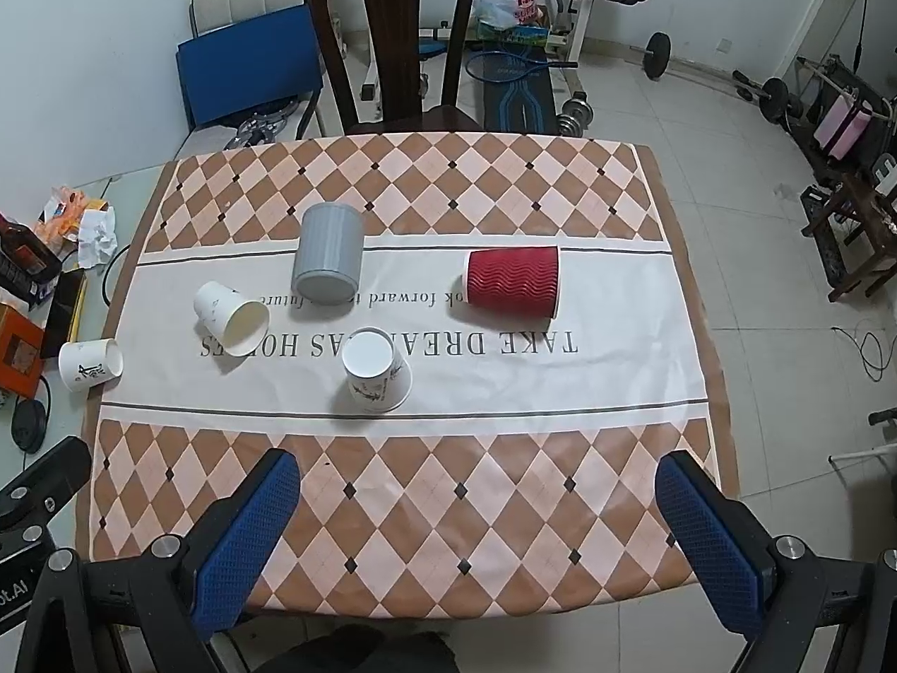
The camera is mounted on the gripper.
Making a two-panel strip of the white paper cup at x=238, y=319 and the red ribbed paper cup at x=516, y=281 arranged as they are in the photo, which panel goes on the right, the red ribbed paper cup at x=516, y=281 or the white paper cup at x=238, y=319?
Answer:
the red ribbed paper cup
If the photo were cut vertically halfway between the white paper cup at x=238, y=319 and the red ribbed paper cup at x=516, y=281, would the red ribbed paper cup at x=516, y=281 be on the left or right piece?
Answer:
right
